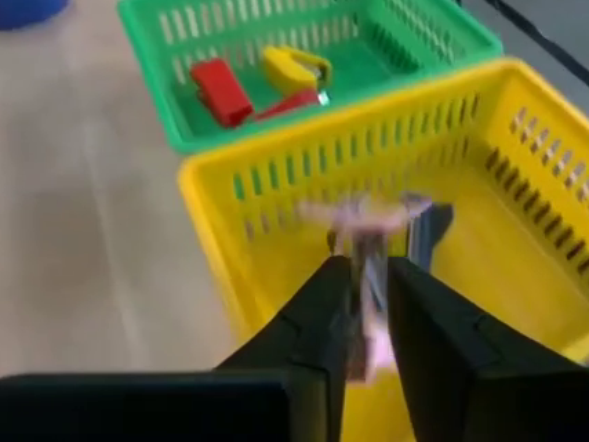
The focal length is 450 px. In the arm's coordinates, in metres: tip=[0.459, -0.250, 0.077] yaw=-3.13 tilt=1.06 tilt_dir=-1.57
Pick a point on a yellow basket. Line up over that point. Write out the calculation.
Yellow basket: pixel (577, 249)
Where the gripper would land: (354, 375)
Error right in the image ~ 0.094 m
Error up in the image ~ 0.047 m
Image right, in the arm's axes = (cos(yaw), sin(yaw)) = (cos(-3.13), sin(-3.13)) = (-1.000, -0.012)
Image up, in the arm's axes = (-sin(yaw), cos(yaw)) = (0.012, -1.000)
Move = error right * image right + error up * image up = 0.094 * (-1.000, -0.012) + 0.047 * (0.012, -1.000) = (-0.093, -0.048) m
Target = tip + move = (0.459, -0.250) + (-0.093, -0.048) = (0.366, -0.298) m
Distance to move = sqrt((-0.093)**2 + (-0.048)**2) = 0.105 m
Already lined up (within 0.02 m)? 0.105 >= 0.02, so no
